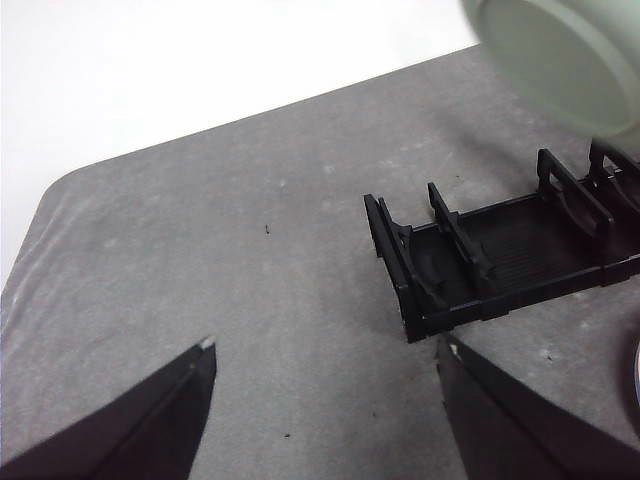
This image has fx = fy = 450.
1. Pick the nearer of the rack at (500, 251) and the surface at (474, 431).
the surface at (474, 431)
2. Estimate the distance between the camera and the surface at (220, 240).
54.8 cm
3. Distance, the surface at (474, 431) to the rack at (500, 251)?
36.8 cm
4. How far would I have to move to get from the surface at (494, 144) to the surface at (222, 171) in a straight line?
36.6 cm
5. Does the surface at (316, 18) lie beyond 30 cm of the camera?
yes
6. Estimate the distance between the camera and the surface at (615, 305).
38.1 cm
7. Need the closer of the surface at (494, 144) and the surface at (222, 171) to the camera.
the surface at (494, 144)
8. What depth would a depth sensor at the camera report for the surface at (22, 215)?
71.3 cm
